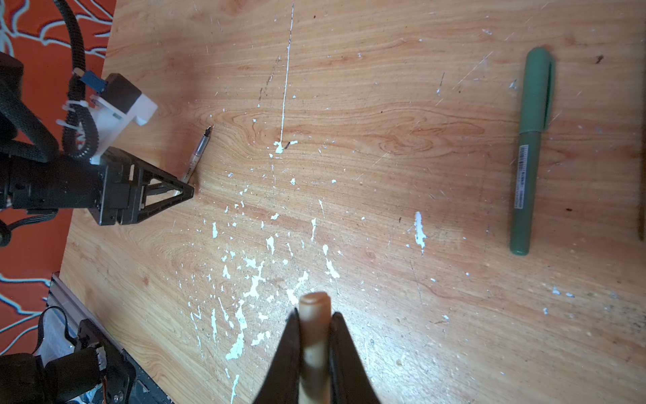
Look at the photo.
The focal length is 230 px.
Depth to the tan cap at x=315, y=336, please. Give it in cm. 7.9 cm
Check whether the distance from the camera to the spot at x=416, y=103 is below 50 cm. yes
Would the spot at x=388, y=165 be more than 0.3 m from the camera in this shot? no
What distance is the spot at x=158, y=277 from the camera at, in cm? 35.6 cm
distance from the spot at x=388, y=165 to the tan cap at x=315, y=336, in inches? 6.6 in
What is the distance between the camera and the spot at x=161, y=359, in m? 0.332 m
